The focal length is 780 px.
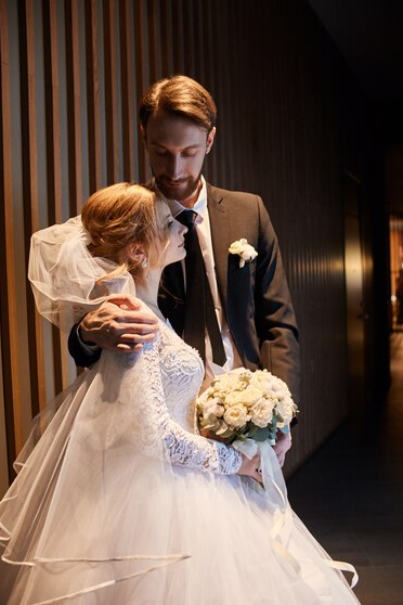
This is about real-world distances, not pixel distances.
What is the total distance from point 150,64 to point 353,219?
5.86 m

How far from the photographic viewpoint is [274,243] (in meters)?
2.58

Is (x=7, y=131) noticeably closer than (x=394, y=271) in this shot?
Yes

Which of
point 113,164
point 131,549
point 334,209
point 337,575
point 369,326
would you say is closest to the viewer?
point 131,549

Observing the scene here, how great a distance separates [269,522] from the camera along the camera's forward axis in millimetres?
2139

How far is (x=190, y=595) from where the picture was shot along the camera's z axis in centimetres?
186

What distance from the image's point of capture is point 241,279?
2.44 metres

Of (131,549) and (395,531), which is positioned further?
(395,531)

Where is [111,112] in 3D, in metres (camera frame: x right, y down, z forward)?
(-0.37, -0.79, 3.23)

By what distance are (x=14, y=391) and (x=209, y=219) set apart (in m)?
0.87

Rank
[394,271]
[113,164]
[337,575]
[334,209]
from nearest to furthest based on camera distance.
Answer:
[337,575] < [113,164] < [334,209] < [394,271]

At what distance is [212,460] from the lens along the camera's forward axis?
6.70 feet

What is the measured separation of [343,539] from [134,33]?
116 inches

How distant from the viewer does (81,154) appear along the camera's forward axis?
10.1 ft

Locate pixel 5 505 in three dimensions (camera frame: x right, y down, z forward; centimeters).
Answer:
(-52, 54, 207)

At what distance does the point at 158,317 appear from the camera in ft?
7.18

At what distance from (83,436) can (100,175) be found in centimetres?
150

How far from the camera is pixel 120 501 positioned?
6.21 feet

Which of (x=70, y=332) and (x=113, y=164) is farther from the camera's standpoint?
(x=113, y=164)

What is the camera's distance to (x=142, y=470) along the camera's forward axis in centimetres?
193

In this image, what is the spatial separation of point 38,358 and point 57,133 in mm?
815

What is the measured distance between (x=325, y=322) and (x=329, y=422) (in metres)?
0.99

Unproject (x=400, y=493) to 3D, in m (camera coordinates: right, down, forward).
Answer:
(1.36, 1.31, 5.34)
